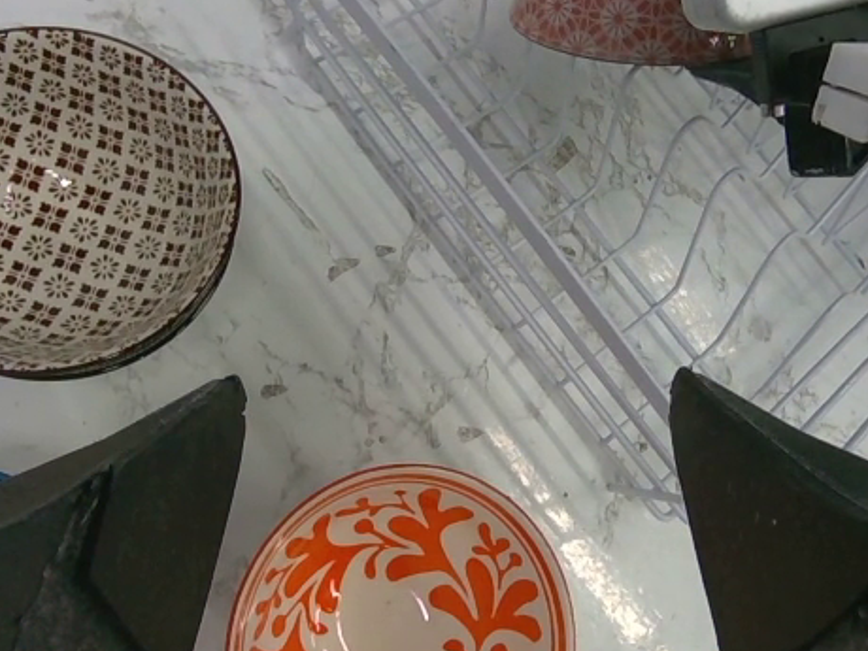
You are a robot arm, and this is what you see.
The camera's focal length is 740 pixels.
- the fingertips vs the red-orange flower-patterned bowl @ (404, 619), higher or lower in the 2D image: Higher.
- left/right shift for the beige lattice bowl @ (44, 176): 15.6 cm to the left.
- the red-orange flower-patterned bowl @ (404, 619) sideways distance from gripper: 2.1 cm to the left.
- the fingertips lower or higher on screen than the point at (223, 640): Higher.
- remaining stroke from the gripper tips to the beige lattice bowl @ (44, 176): 13.1 cm.
